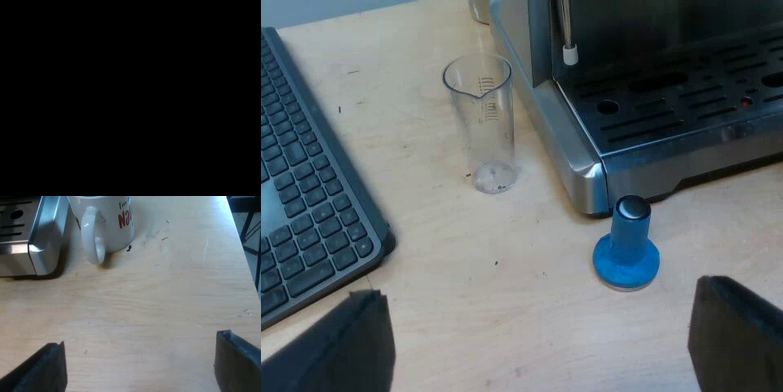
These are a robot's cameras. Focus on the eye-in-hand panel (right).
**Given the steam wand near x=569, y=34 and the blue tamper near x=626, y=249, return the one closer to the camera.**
The blue tamper

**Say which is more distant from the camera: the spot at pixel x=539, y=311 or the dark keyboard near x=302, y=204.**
The dark keyboard near x=302, y=204

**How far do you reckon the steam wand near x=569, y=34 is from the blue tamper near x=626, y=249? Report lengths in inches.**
About 7.4 in

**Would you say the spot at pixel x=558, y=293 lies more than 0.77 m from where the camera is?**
No

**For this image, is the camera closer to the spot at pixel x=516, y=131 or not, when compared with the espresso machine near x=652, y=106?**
No

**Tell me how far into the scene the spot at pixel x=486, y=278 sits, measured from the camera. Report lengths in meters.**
About 0.390 m

